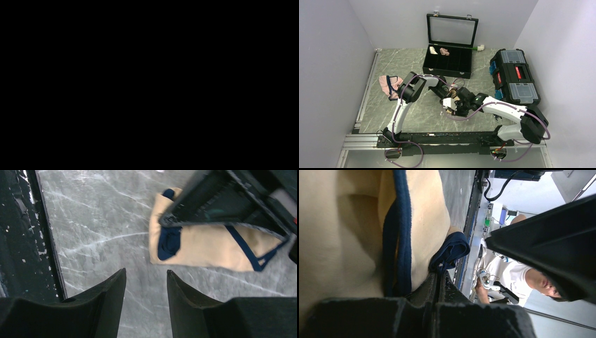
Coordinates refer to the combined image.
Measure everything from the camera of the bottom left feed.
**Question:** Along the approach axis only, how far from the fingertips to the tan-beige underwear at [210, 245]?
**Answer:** 1.8 inches.

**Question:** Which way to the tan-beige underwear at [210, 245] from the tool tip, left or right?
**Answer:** Right.

